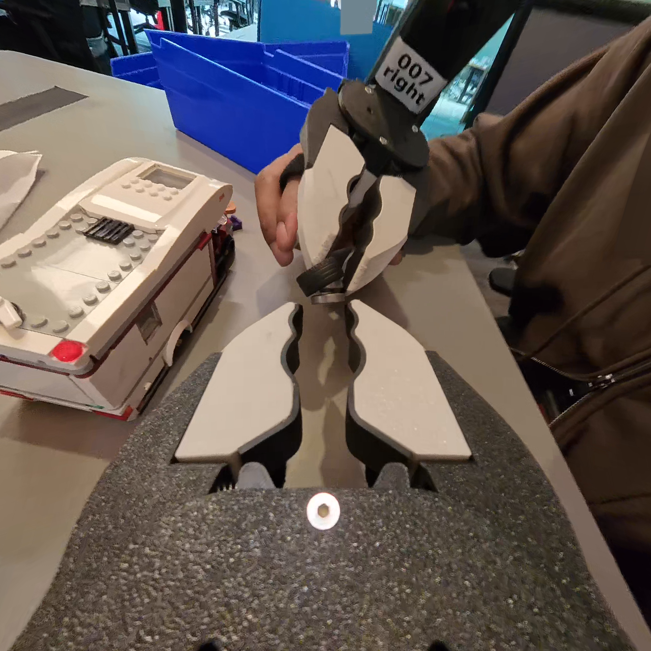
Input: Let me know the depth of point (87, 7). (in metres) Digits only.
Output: 1.423
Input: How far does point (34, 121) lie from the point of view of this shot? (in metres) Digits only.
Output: 0.343
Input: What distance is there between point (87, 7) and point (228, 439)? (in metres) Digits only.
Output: 2.479
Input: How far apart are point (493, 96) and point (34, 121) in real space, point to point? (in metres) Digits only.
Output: 0.823
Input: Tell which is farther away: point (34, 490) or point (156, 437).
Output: point (34, 490)
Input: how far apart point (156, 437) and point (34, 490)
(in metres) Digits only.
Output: 0.128
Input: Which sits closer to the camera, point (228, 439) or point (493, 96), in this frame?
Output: point (228, 439)
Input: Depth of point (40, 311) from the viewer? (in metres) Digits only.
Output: 0.109
